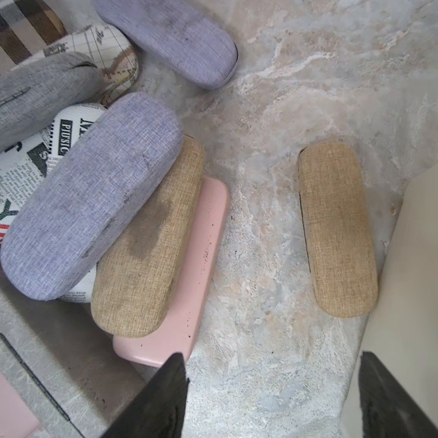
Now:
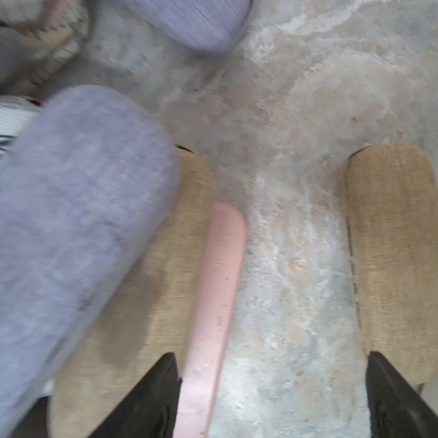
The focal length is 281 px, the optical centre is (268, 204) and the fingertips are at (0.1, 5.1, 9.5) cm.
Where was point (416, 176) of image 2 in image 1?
[343, 160]
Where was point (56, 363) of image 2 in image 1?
[106, 238]
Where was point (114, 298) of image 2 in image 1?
[140, 214]
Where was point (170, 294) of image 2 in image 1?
[173, 216]
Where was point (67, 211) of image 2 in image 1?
[123, 148]
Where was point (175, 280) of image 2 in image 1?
[177, 208]
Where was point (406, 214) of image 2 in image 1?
[336, 185]
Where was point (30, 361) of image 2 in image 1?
[95, 227]
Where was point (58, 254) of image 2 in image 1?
[116, 169]
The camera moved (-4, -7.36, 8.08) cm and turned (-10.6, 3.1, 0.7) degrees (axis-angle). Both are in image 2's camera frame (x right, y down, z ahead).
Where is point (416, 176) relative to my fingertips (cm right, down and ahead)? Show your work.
Same point in image 1: (343, 160)
Lens distortion: small
With the camera's turn undone = (343, 160) rotated by (10.6, -3.1, -0.7) degrees = (329, 105)
Shift in x = 329 - 416 = -87 px
Pixels from centre = 329 - 268 = 61 px
Depth = (focal length * move right - pixels from centre * move ahead) / shift = (281 * (-4) - 61 * 8.08) / (-87) = (-1124 - 492.88) / (-87) = -1616.88 / (-87) = 18.6 cm
Right of the camera = (x - centre x) * depth / focal length = (416 - 268) * 18.6 / 281 = 9.8 cm
Down from the camera = (y - centre y) * depth / focal length = (176 - 204) * 18.6 / 281 = -1.9 cm
Offset = (right, down, depth) - fingertips = (9.8, -1.9, 18.6) - (0.1, 5.1, 9.5) = (9.7, -7.0, 9.1) cm
If I closed now, would that point be between the fingertips? no
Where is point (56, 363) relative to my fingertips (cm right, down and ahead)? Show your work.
Same point in image 1: (106, 238)
Lens distortion: small
With the camera's turn undone = (106, 238) rotated by (10.6, -3.1, -0.7) degrees = (86, 188)
Shift in y = 188 - 363 = -175 px
Pixels from centre = 188 - 204 = -16 px
Depth = (focal length * move down - pixels from centre * move ahead) / shift = (281 * (-7.36) - (-16) * 8.08) / (-175) = (-2068.16 - (-129.28)) / (-175) = -1938.88 / (-175) = 11.1 cm
Right of the camera ~ -8.4 cm
Down from the camera ~ 5.9 cm
Offset = (right, down, depth) - fingertips = (-8.4, 5.9, 11.1) - (0.1, 5.1, 9.5) = (-8.5, 0.8, 1.6) cm
If I closed now, would that point be between the fingertips? no
